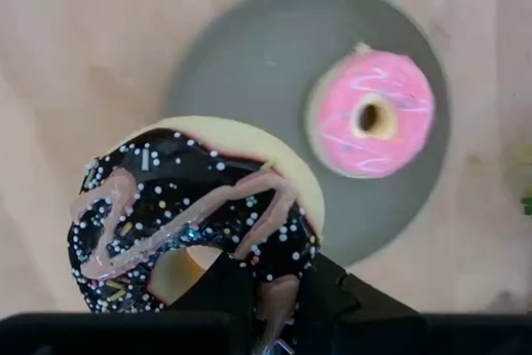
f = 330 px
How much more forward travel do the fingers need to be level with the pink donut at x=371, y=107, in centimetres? Around 13.0 centimetres forward.
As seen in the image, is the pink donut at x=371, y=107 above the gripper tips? Yes.
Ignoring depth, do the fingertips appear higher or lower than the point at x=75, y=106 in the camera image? The fingertips are lower in the camera image.
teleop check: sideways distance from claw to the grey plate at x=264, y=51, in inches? My estimate is 0.4 inches right.
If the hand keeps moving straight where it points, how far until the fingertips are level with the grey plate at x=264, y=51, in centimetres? 14.9 centimetres or so.
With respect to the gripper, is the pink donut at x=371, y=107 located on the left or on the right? For the pink donut at x=371, y=107, it's right.
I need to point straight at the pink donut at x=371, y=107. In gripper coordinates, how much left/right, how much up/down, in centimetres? Go 8.2 centimetres right and 2.7 centimetres up.
